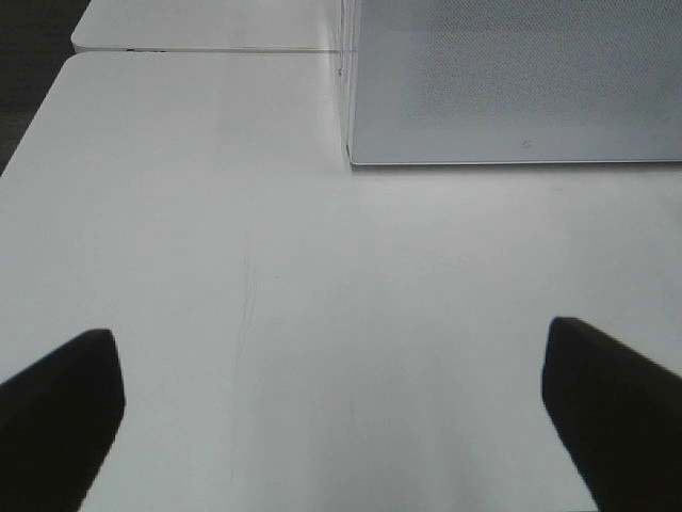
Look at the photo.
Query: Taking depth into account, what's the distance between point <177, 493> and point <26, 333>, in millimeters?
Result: Approximately 172 millimeters.
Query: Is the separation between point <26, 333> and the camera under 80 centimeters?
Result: Yes.
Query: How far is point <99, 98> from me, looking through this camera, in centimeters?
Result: Approximately 59.2 centimeters.
